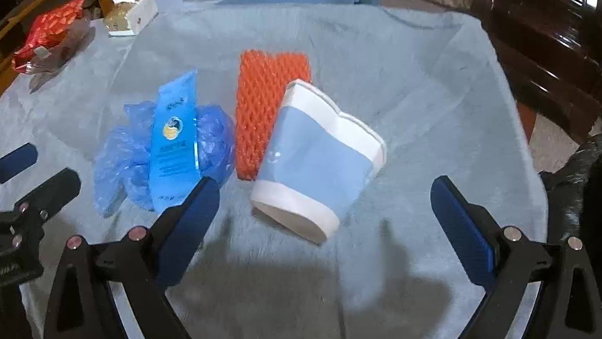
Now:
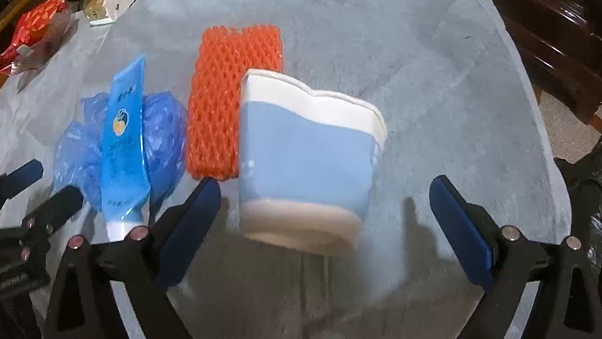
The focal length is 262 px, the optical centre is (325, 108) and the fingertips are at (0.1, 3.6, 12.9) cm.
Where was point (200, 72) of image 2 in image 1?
[244, 89]
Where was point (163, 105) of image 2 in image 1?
[214, 116]
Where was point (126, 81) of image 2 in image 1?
[175, 92]
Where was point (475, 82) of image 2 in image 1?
[469, 105]
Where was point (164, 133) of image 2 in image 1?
[216, 140]
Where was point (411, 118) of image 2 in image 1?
[417, 134]
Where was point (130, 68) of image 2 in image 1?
[180, 81]
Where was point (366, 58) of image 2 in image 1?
[378, 85]
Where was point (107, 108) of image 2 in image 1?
[155, 115]
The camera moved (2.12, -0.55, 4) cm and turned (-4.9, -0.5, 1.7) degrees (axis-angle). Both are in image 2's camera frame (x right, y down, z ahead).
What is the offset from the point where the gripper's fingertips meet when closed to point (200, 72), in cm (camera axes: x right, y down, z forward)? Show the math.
Same point in image 1: (244, 89)
Lens distortion: too large to triangulate
Depth ≈ 16.9 cm
Right of the camera ≈ -8.9 cm
Down from the camera ≈ -2.5 cm
From the fingertips = (right, down, depth) − fingertips = (-8.9, -2.5, 16.9) − (0.1, 3.6, 12.9) = (-9.0, -6.1, 4.0) cm
Between the fingers? no
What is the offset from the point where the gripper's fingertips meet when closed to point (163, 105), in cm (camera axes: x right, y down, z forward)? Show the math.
Same point in image 1: (214, 116)
Lens distortion: too large to triangulate
Depth ≈ 14.2 cm
Right of the camera ≈ -10.2 cm
Down from the camera ≈ -0.2 cm
From the fingertips = (right, down, depth) − fingertips = (-10.2, -0.2, 14.2) − (0.1, 3.6, 12.9) = (-10.3, -3.8, 1.3) cm
Between the fingers? no
